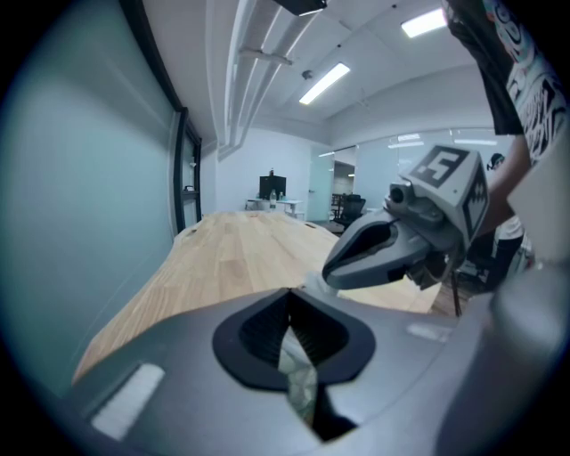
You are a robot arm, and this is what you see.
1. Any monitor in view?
Yes.
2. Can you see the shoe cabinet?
No.
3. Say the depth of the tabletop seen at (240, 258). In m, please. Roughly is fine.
0.4 meters.
